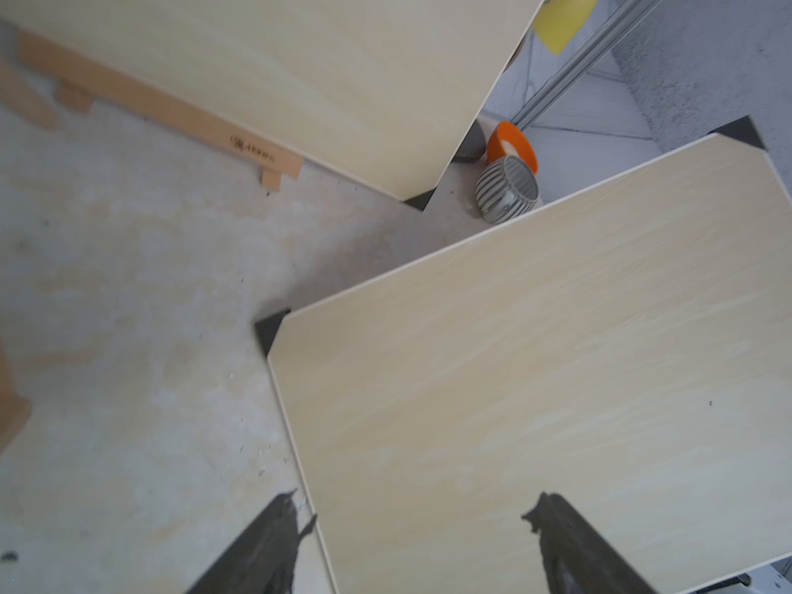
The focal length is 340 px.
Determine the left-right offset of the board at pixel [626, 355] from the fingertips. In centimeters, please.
15.0 cm right.
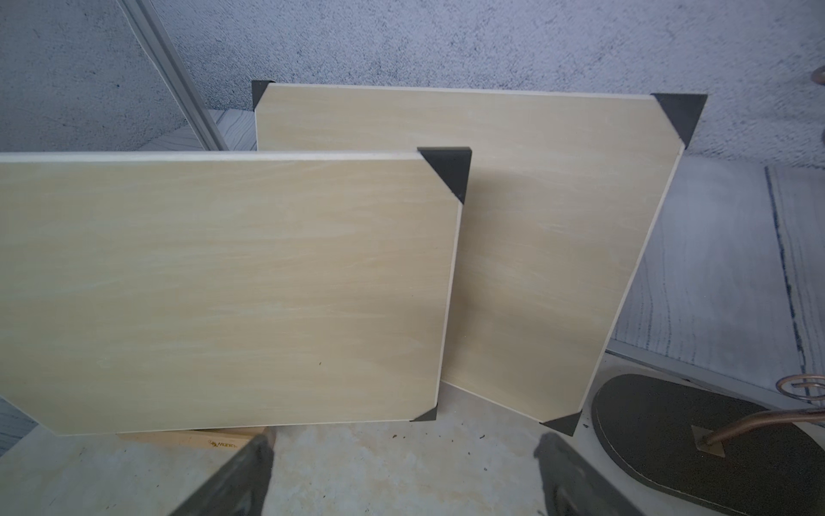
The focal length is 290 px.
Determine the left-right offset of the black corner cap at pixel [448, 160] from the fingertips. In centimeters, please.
2.1 cm right.
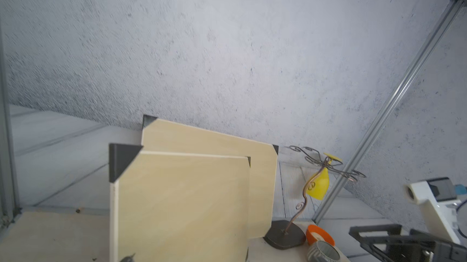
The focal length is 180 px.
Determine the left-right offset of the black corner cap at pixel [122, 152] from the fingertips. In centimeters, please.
8.8 cm left.
